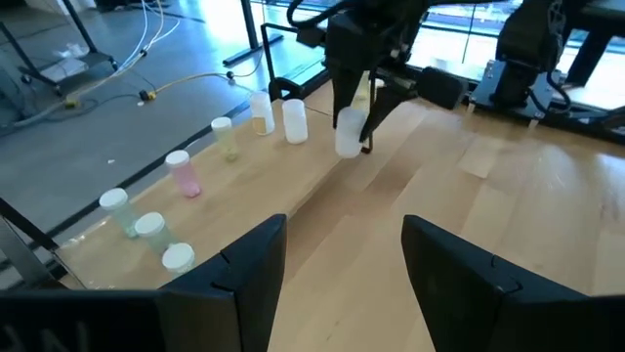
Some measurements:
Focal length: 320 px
Prompt: Would the pink bottle at 179,159 survive a crop that discards the left half of the image?
Response: No.

Prompt: For a narrow frame that holds only half the photo, left or right, which half should go in so the white cap at 113,198 is included?
Response: Left.

